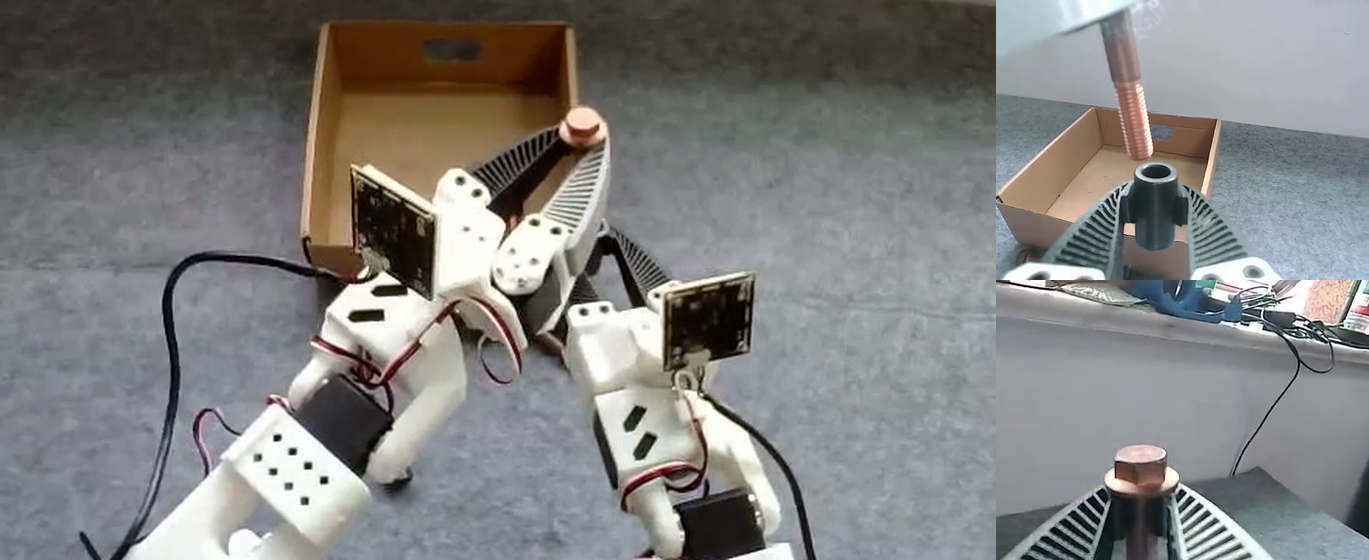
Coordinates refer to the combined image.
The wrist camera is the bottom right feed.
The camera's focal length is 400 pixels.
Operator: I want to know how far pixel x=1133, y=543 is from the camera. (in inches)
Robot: 4.6
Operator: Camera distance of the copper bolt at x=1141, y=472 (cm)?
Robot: 11.1
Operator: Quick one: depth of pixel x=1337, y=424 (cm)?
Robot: 94.2
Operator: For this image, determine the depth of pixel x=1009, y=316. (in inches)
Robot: 13.9
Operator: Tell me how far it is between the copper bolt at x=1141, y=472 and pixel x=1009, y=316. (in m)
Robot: 0.302
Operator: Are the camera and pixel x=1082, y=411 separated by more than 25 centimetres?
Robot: Yes
